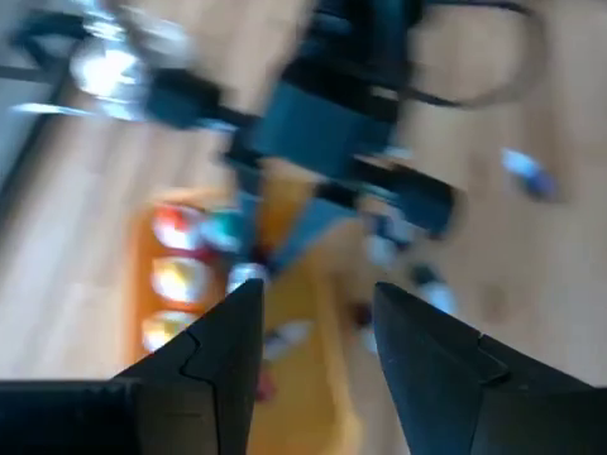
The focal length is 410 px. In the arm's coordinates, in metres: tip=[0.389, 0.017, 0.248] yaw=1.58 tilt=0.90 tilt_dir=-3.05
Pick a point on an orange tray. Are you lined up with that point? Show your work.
Orange tray: at (304, 422)
Going straight down, the gripper lands at: (334, 415)
Error right in the picture ≈ -0.023 m
Error up in the picture ≈ -0.005 m
Picture right, in the arm's axes = (cos(yaw), sin(yaw)) = (cos(1.58), sin(1.58)) = (-0.009, 1.000)
Picture up, in the arm's axes = (-sin(yaw), cos(yaw)) = (-1.000, -0.009)
Move = error right * picture right + error up * picture up = -0.023 * (-0.009, 1.000) + (-0.005) * (-1.000, -0.009) = (0.005, -0.023) m
Target = tip + move = (0.389, 0.017) + (0.005, -0.023) = (0.394, -0.006) m
Distance to move = sqrt(0.005^2 + (-0.023)^2) = 0.024 m
Lined up (within 0.02 m)? 0.024 >= 0.02, so no
